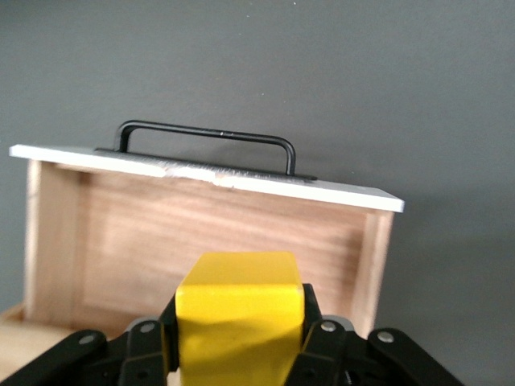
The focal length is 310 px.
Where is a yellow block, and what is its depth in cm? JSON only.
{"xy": [240, 301], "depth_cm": 11.9}
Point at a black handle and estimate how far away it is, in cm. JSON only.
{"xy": [124, 132], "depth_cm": 28.5}
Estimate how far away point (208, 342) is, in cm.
12.0
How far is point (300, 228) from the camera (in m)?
0.301
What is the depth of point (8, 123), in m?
0.452
